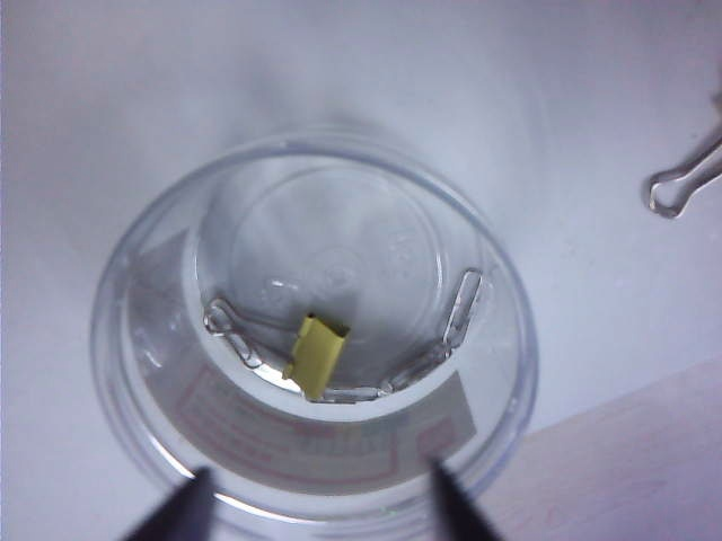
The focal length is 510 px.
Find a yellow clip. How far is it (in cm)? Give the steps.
Position in the image: (319, 343)
Endpoints: (292, 350), (335, 366)
Span in the image = sqrt((335 - 292)^2 + (366 - 350)^2) = 46 px
Actual span ≈ 1.6 cm
Distance = focal length * actual span / span in the image = 510 * 1.6 / 46 = 17.7 cm
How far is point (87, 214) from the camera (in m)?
0.17
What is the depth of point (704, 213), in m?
0.17
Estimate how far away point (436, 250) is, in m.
0.17
